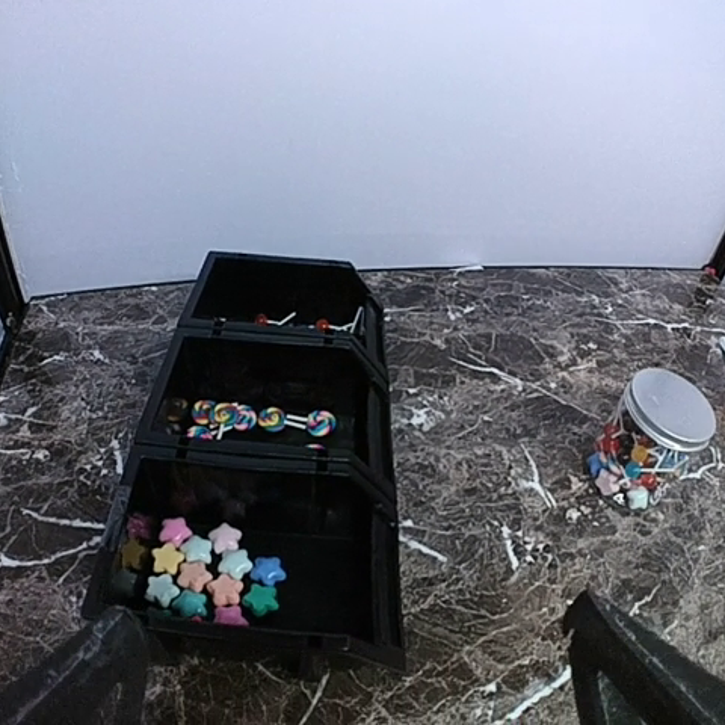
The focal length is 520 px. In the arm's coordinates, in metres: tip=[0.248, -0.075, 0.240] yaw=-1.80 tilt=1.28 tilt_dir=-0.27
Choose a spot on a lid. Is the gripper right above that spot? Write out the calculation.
Lid: at (669, 408)
Going straight down, the gripper lands: below the picture
Gap right in the picture ≈ 0.271 m
Gap up in the picture ≈ 0.213 m
Picture right, in the arm's axes = (cos(yaw), sin(yaw)) = (cos(-1.80), sin(-1.80)) = (-0.227, -0.974)
Picture up, in the arm's axes = (-sin(yaw), cos(yaw)) = (0.974, -0.227)
Move = gap right × picture right + gap up × picture up = 0.271 × (-0.227, -0.974) + 0.213 × (0.974, -0.227) = (0.146, -0.312) m
Goal = tip + move = (0.248, -0.075) + (0.146, -0.312) = (0.394, -0.387) m
Length of the move = √(0.146² + (-0.312)²) = 0.344 m
Lined up (within 0.02 m)? 0.344 ≥ 0.02, so no
